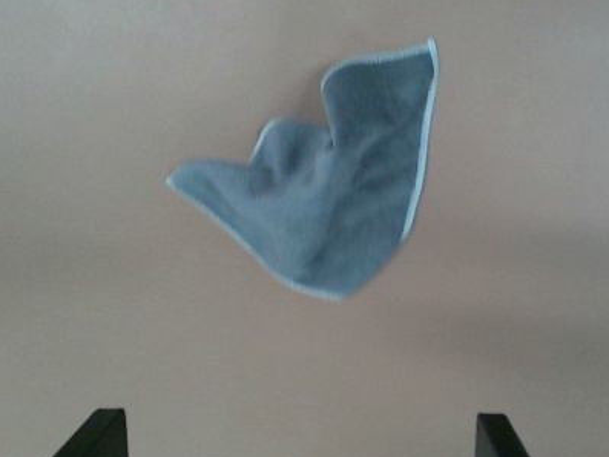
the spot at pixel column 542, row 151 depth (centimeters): 49
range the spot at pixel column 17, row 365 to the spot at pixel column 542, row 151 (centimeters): 52
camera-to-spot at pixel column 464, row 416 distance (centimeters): 56
